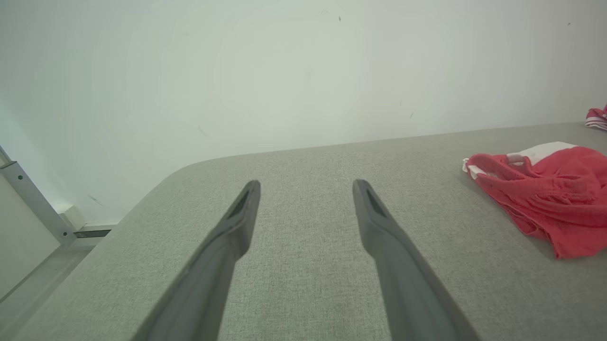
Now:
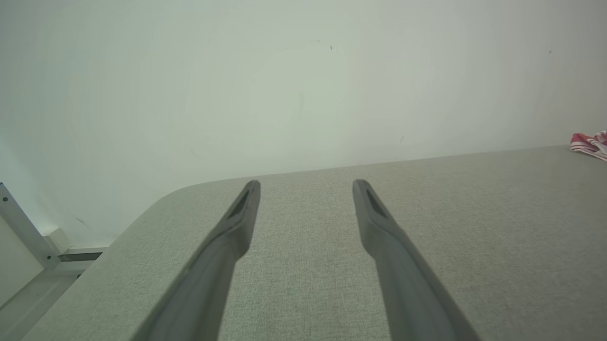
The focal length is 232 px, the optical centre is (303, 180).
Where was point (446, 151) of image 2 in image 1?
[457, 128]
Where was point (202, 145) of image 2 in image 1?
[209, 122]
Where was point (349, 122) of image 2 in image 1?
[358, 98]
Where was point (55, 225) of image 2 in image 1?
[69, 203]
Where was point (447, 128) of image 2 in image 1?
[459, 104]
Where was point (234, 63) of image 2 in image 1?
[240, 36]
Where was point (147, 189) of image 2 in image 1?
[157, 167]
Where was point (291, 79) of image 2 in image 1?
[299, 52]
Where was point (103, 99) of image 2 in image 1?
[110, 76]
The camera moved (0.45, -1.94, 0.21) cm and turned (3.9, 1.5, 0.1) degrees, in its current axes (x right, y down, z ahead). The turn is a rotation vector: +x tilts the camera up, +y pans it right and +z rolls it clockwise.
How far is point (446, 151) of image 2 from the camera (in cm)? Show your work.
Same point in image 1: (457, 128)
Lens distortion: small
With the camera's turn undone = (457, 128) rotated by (-3.9, -1.5, -0.1) degrees = (446, 145)
Disparity in y = 145 - 151 = -6 px, too small to triangulate
Estimated depth ~ 66.5 cm
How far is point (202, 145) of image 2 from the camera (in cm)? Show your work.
Same point in image 1: (209, 122)
Lens distortion: small
With the camera's turn undone = (209, 122) rotated by (-3.9, -1.5, -0.1) degrees = (203, 138)
Disparity in y = 138 - 145 = -7 px, too small to triangulate
Estimated depth ~ 65.3 cm
